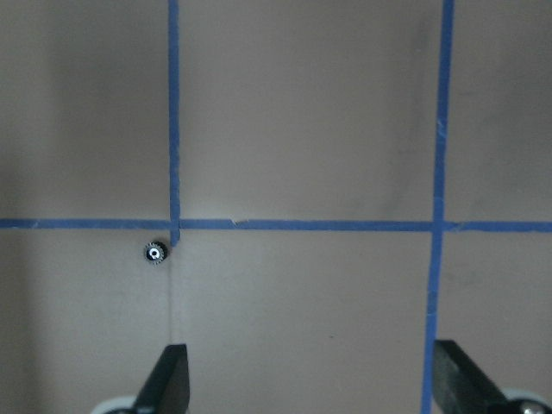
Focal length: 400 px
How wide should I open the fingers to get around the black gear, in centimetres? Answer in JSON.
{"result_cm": 2.1}

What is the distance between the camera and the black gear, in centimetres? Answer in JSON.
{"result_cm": 38.2}

